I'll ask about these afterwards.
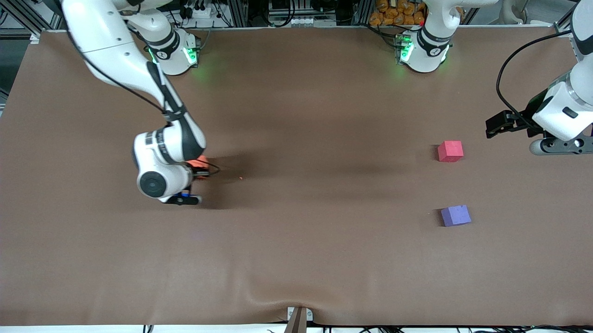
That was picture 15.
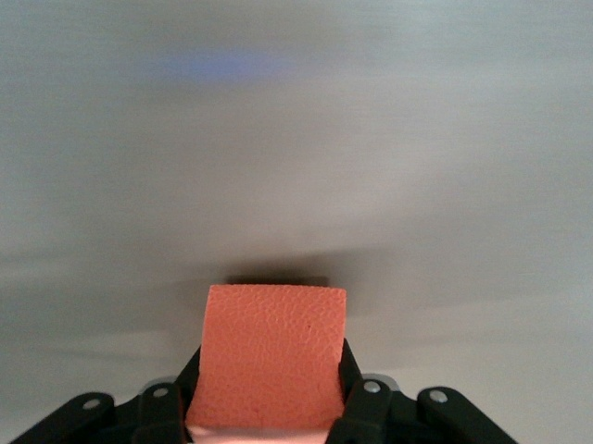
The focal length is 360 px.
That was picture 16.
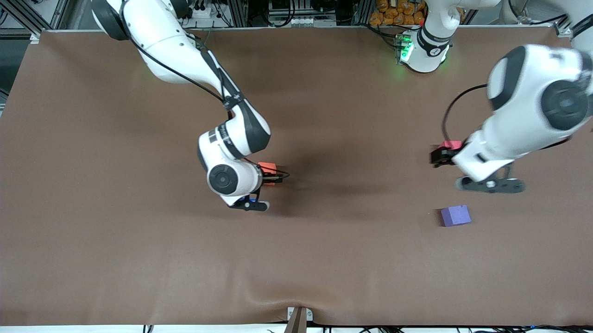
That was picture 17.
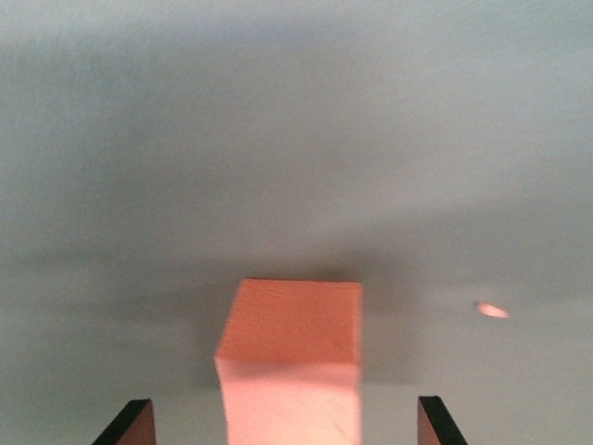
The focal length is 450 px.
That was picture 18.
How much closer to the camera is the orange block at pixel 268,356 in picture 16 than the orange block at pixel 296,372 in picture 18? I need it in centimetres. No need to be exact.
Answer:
6
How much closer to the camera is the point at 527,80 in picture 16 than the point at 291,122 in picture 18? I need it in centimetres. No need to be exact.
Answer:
8
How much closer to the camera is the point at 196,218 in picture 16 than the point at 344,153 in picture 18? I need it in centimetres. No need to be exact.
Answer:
6
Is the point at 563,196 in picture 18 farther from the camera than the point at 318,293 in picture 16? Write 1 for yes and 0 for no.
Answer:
1
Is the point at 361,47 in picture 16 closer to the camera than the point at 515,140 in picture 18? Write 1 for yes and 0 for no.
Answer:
1
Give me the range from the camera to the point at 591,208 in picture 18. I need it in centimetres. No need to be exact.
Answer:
20
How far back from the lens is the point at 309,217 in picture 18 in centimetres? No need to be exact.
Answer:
22
